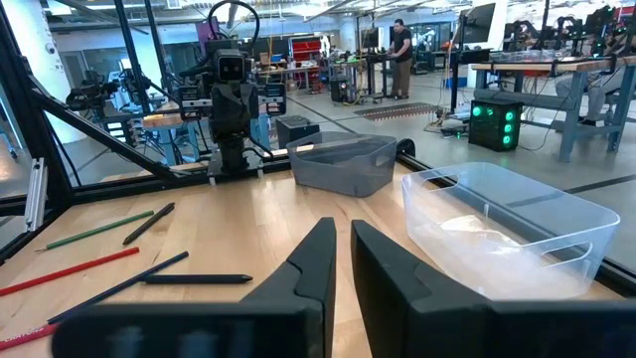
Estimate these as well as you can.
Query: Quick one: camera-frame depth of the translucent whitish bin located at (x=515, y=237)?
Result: approx. 41 centimetres
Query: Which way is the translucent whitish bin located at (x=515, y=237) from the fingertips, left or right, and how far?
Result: 24 centimetres to the right
